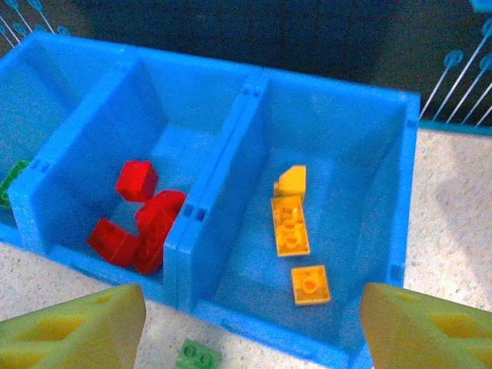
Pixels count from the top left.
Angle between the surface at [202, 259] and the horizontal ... 89 deg
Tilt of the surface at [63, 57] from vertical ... 8 deg
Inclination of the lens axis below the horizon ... 59 deg
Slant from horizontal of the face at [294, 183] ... 2 deg
